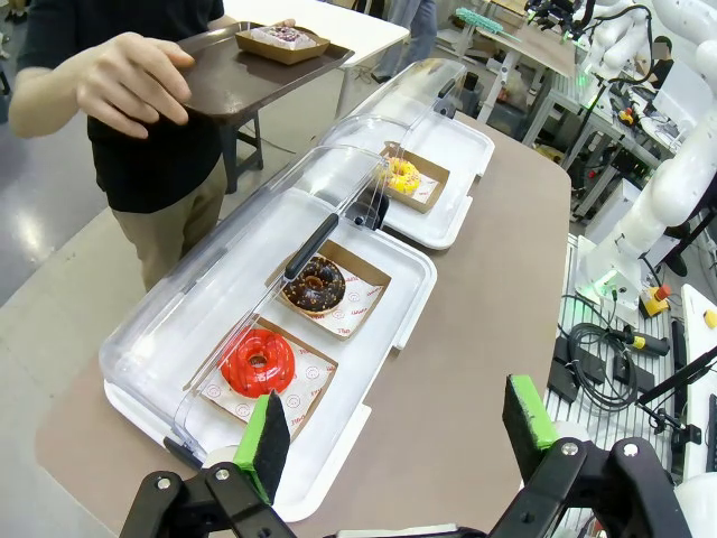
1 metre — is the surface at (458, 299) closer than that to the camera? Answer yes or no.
yes
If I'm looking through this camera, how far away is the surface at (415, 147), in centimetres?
about 87.5 centimetres
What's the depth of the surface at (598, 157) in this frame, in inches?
about 96.7 inches
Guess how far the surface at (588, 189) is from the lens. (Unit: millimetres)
about 2338 millimetres
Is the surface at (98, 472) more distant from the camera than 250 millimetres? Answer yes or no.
yes
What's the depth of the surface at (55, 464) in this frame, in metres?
about 0.360 metres
